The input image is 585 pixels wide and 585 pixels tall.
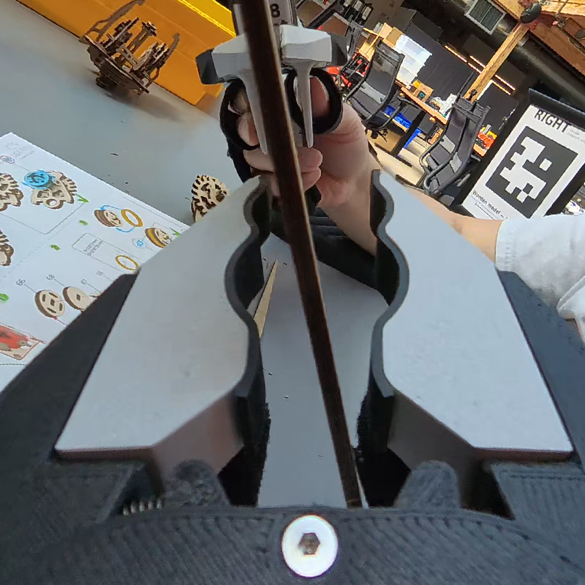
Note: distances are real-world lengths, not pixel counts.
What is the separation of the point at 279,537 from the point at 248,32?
7.0cm

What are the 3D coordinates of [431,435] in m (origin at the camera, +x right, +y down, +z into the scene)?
(0.020, 0.019, 0.069)

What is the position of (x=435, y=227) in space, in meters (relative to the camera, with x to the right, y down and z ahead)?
(0.033, -0.016, 0.104)

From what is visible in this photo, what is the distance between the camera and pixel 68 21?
1.697ft

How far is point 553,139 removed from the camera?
853mm

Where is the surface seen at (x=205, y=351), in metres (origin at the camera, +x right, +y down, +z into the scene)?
(-0.014, 0.009, 0.081)

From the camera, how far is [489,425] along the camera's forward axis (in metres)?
0.068

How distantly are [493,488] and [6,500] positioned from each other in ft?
0.200

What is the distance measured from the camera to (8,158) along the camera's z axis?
11.86 inches

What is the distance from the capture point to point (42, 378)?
7.9 centimetres

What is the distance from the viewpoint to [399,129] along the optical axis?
4494 mm

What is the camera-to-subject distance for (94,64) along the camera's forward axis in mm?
492

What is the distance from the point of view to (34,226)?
0.269 m

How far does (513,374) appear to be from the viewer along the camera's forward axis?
0.074 m
